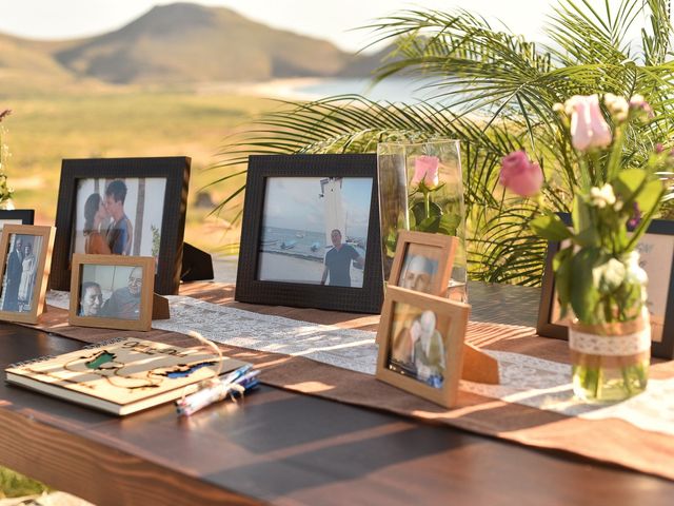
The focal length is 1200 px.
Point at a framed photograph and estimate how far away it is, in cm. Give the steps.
Location: (311, 232)
Edge pixels: (304, 156), (317, 306)
Apparent size = sqrt((317 - 304)^2 + (306 - 156)^2) = 151 px
Actual size: about 30.6 cm
Depth = focal length * actual size / apparent size = 1200 * 30.6 / 151 = 243.2 cm
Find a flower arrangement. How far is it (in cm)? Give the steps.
Location: (601, 241)
Edge pixels: (593, 96), (610, 397)
Apparent size = sqrt((610 - 593)^2 + (397 - 96)^2) = 301 px
Actual size: about 43.8 cm
Depth = focal length * actual size / apparent size = 1200 * 43.8 / 301 = 174.6 cm
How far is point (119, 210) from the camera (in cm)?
263.1
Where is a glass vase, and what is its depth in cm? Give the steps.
Location: (421, 198)
Edge pixels: (407, 143), (451, 297)
Apparent size = sqrt((451 - 407)^2 + (297 - 143)^2) = 160 px
Actual size: about 27.7 cm
Depth = focal length * actual size / apparent size = 1200 * 27.7 / 160 = 207.8 cm
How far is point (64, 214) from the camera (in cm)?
270.4
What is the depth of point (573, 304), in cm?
174.4
